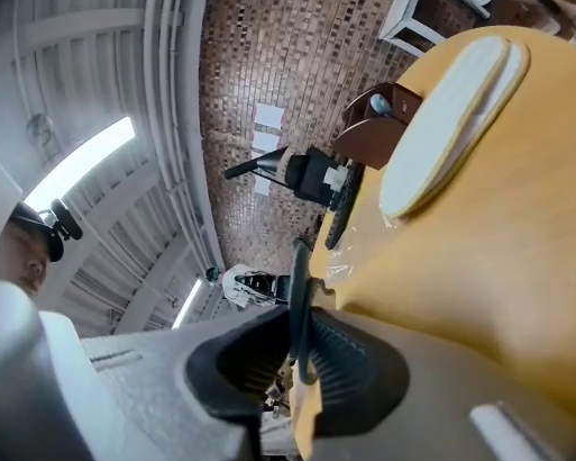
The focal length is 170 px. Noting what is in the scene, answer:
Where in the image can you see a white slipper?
(451, 123)

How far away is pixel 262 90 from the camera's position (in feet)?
4.392

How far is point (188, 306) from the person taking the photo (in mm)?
2935

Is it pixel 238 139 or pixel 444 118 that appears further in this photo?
pixel 238 139

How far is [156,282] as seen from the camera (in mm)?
2420

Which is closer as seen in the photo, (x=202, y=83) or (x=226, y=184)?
(x=202, y=83)

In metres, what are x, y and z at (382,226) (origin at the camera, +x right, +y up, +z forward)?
(0.158, 0.006, 0.258)

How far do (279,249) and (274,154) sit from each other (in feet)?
8.655

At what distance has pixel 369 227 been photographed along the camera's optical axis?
30.6 centimetres

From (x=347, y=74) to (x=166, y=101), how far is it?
178.0cm

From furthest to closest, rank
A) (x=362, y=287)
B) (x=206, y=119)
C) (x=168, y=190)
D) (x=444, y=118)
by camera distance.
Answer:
(x=168, y=190) > (x=206, y=119) > (x=362, y=287) > (x=444, y=118)

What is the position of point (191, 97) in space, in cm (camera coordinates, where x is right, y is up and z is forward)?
(-114.4, 151.2, 150.1)

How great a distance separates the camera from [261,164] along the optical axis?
0.690m

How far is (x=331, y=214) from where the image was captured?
0.763m

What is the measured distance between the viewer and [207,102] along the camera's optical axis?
60.36 inches

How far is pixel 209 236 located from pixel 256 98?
3010mm

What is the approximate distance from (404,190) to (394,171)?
0.145ft

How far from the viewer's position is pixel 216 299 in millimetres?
4693
